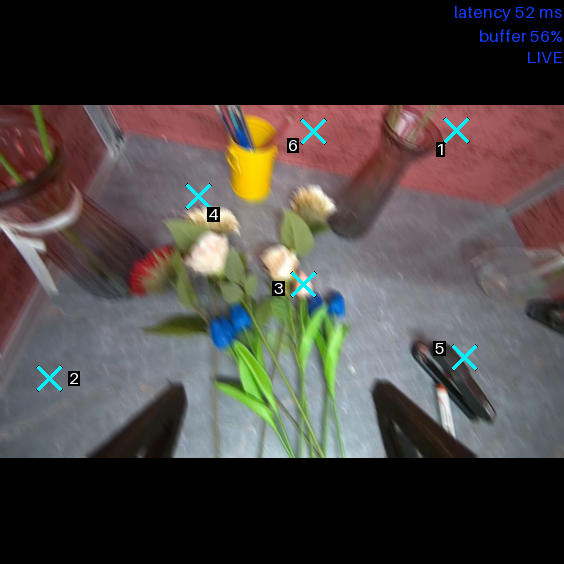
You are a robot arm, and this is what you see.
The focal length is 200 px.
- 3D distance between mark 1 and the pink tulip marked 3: 52.3 cm.
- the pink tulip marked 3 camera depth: 36.9 cm.
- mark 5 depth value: 41.2 cm.
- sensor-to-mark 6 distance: 48.2 cm.
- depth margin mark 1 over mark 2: 19.8 cm.
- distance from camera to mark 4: 43.8 cm.
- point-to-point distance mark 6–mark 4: 31.2 cm.
